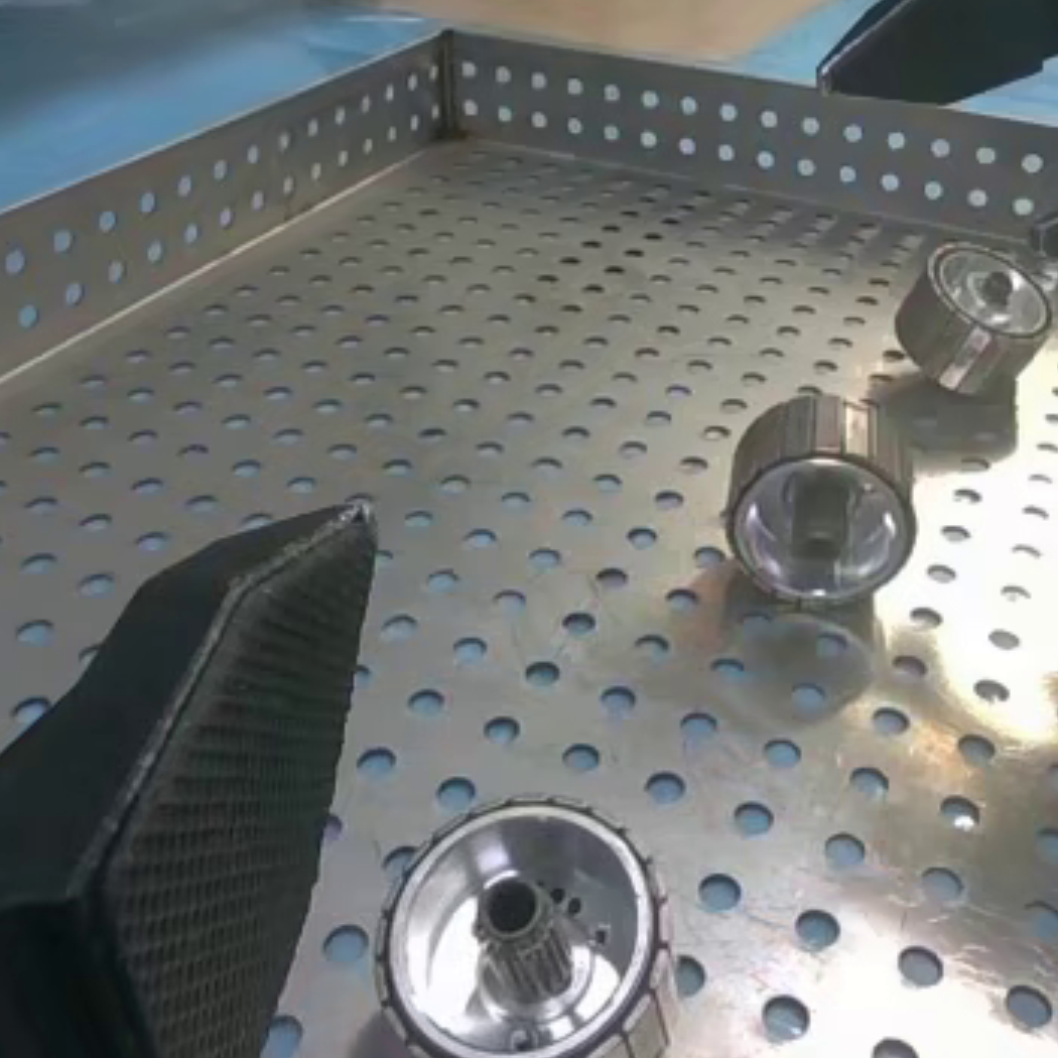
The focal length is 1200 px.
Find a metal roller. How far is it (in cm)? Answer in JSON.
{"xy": [971, 321], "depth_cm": 29.3}
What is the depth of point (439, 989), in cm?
14.4
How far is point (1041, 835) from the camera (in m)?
0.182
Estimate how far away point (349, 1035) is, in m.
0.155
